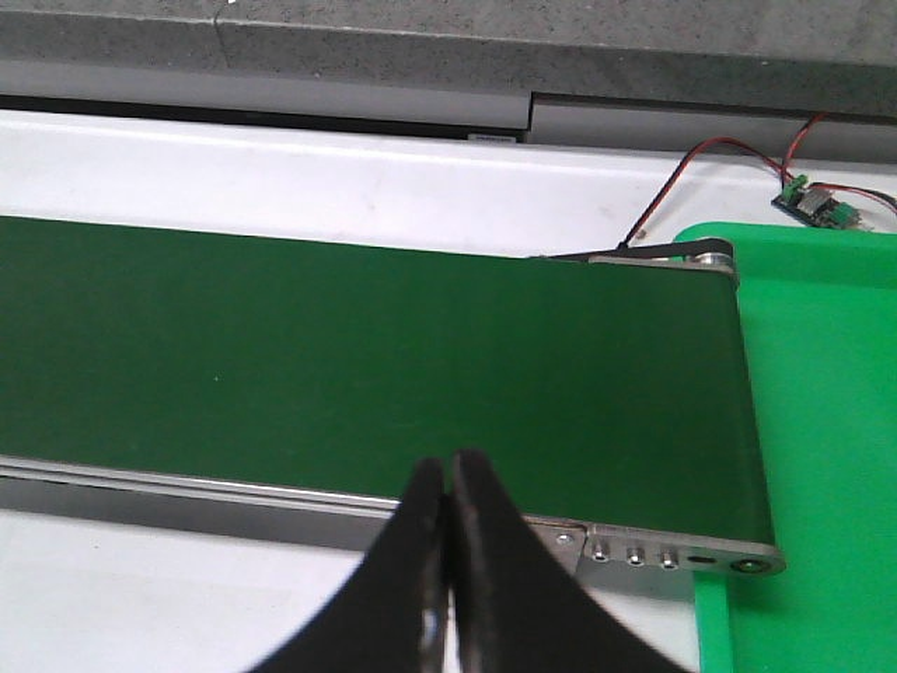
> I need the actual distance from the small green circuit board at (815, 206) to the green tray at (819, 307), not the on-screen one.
8.7 cm
